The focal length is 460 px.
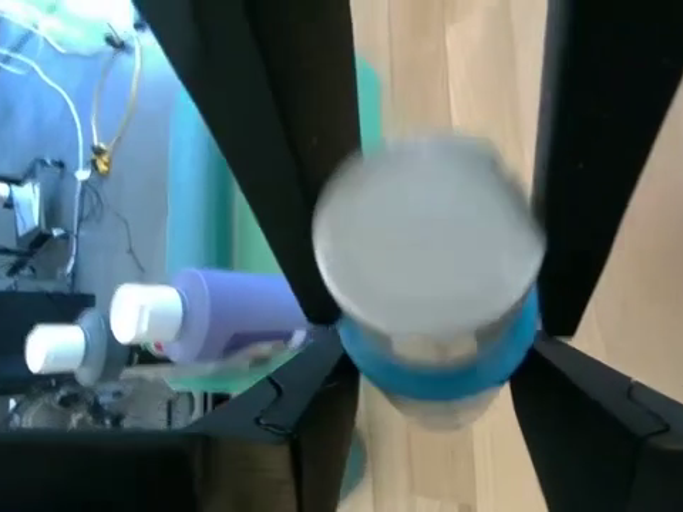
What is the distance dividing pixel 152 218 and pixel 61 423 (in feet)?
3.218

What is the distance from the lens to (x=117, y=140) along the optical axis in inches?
102.28

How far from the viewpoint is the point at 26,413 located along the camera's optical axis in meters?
1.552

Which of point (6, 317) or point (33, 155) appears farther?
point (33, 155)

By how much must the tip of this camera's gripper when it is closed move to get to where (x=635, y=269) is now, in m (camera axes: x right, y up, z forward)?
(0.131, 0.013, 0.117)

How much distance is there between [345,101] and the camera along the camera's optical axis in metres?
0.072

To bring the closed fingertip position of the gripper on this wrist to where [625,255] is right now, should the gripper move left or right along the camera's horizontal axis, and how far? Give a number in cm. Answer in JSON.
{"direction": "right", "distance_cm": 12.8}

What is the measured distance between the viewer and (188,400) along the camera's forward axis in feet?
5.865

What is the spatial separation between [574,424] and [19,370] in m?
2.765

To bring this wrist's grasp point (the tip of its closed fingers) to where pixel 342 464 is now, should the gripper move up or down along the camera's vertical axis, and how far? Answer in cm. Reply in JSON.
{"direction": "down", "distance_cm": 1.9}

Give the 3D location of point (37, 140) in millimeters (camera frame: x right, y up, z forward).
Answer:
(-2027, 779, 3307)

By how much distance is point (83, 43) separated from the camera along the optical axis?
118.98 inches

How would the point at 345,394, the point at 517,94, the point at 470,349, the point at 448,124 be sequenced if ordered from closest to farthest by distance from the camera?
the point at 470,349
the point at 345,394
the point at 517,94
the point at 448,124

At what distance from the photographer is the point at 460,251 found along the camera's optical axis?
0.163 feet

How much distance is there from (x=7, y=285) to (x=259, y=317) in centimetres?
267.9

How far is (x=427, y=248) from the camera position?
0.166ft

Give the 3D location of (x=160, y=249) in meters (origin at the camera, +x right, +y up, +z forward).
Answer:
(-0.815, 0.028, 2.184)

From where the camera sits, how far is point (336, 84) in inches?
2.72

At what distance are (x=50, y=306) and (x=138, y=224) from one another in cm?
63.3

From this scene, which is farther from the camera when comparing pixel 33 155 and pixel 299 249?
pixel 33 155

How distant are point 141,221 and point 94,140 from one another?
790mm

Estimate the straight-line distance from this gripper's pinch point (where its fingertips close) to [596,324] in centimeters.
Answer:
17.2

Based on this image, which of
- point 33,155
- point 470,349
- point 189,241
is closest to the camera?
point 470,349

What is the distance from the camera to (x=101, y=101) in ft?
9.132

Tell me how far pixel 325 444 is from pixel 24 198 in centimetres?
346.6

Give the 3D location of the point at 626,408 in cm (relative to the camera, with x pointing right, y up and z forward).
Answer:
(4.0, -2.2, 6.1)

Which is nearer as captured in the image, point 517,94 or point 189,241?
point 517,94
